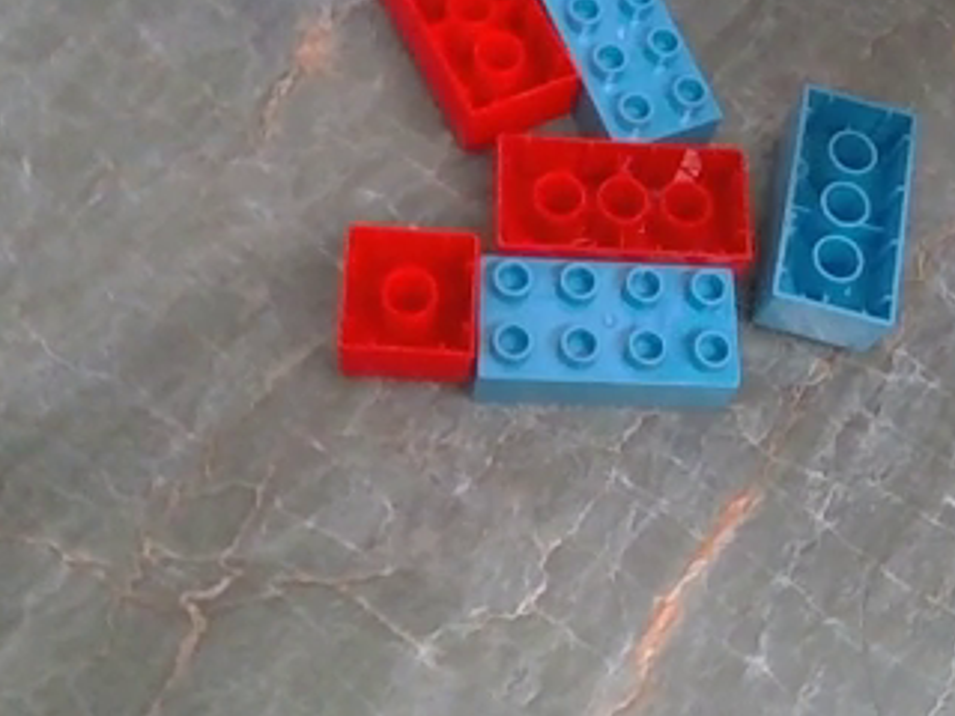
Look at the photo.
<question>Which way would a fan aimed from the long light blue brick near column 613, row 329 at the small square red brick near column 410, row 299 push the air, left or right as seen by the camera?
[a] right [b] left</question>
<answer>b</answer>
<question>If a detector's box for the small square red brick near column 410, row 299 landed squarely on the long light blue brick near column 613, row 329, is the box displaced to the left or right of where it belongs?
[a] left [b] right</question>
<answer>b</answer>
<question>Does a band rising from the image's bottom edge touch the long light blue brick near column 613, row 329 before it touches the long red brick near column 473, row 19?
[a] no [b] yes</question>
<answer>b</answer>
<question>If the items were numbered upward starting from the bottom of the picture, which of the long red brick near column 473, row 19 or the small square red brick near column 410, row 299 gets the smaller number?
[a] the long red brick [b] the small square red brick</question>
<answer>b</answer>
